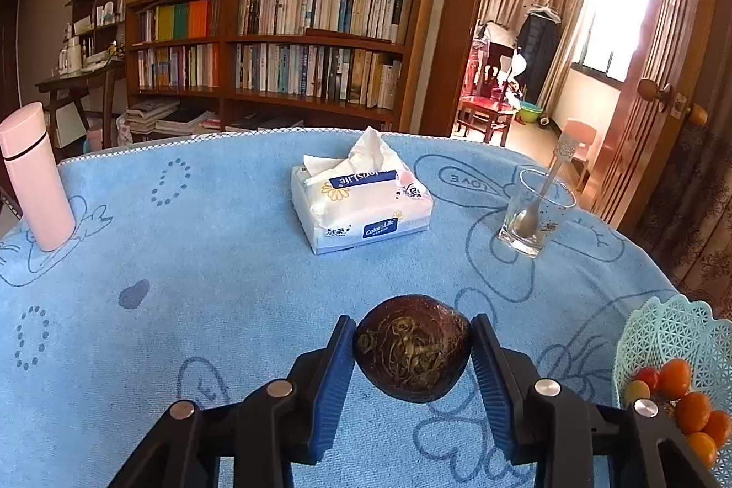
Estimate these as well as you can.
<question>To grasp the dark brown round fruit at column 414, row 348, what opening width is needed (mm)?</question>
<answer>Probably around 39 mm.</answer>
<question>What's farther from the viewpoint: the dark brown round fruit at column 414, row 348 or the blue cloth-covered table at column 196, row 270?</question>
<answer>The blue cloth-covered table is farther.</answer>
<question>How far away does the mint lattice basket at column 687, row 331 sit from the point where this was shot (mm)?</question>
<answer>It's 252 mm away.</answer>
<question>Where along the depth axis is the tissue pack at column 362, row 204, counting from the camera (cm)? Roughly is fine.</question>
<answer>Close to 31 cm.</answer>
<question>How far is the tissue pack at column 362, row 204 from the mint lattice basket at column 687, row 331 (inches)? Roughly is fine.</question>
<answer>approx 14 in</answer>
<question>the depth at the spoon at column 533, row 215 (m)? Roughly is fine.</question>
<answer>Depth: 0.34 m.</answer>
